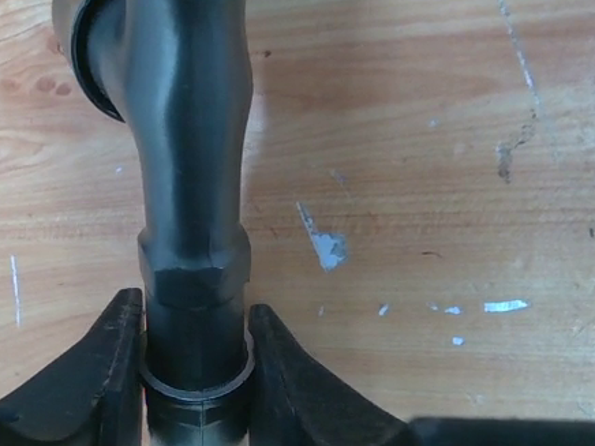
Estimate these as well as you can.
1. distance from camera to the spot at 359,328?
0.149 m, roughly.
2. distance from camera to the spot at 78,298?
0.161 m, roughly.
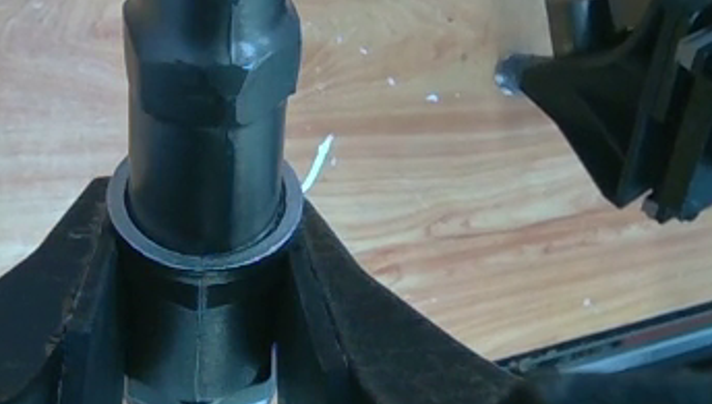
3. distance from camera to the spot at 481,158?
0.450 m, roughly.
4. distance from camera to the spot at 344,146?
0.398 m, roughly.
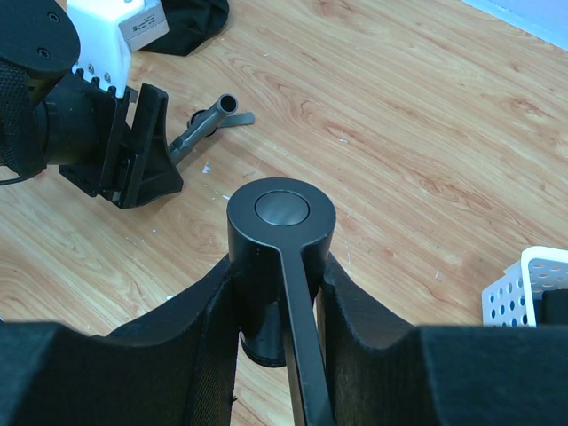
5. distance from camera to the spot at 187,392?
0.075 m, roughly.
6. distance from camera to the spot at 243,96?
0.467 m, roughly.
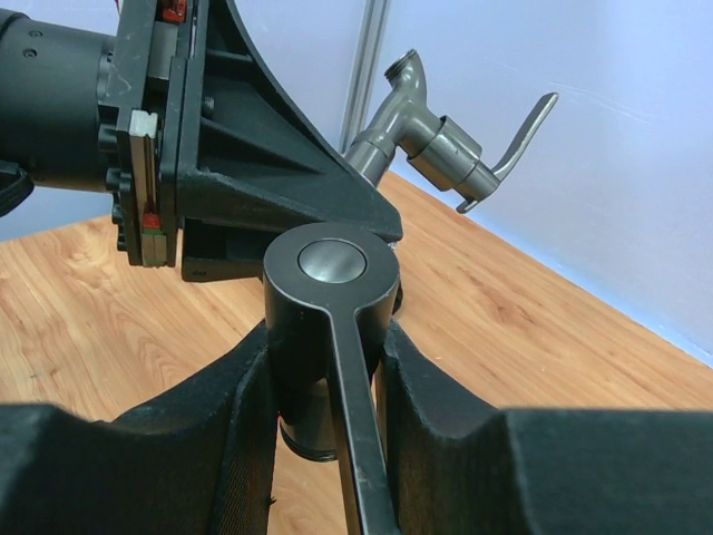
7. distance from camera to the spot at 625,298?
0.677 m, roughly.
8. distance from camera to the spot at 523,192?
0.734 m, roughly.
